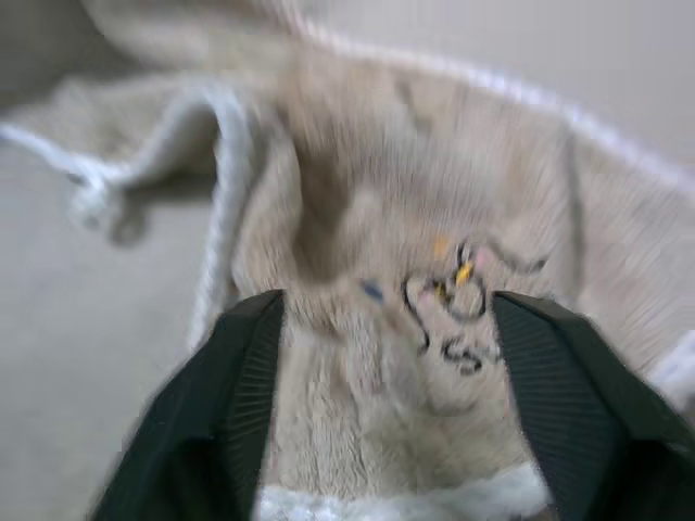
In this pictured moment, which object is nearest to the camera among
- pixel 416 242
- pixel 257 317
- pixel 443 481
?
pixel 257 317

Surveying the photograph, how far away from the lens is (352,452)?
119 mm

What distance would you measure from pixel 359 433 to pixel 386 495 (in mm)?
17

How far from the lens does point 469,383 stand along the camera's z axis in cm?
12.6

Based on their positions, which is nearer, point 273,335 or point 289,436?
point 273,335

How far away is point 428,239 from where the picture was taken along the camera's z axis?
0.515ft

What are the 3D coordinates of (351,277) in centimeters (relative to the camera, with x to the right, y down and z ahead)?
(0.3, 0.6, 15.1)

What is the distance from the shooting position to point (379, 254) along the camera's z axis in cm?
15.5

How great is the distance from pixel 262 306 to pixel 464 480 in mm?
72

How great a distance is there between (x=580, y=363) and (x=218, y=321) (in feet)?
0.21

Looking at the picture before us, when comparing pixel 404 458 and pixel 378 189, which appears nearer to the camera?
pixel 404 458

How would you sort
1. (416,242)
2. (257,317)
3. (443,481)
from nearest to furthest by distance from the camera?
(257,317), (443,481), (416,242)

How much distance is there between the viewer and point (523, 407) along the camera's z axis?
0.09 metres

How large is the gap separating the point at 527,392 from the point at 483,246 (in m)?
0.07

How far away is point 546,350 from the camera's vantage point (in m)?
0.08

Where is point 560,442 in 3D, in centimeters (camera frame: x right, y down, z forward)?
(3.8, 3.2, 7.4)

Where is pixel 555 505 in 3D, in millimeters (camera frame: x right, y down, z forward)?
(38, 44, 76)

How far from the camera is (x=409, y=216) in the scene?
0.533 feet

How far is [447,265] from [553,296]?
35 mm

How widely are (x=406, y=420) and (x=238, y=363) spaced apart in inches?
2.78

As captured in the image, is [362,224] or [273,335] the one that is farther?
[362,224]

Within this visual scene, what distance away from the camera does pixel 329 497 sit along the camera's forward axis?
0.373 ft

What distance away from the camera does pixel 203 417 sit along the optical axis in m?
0.06
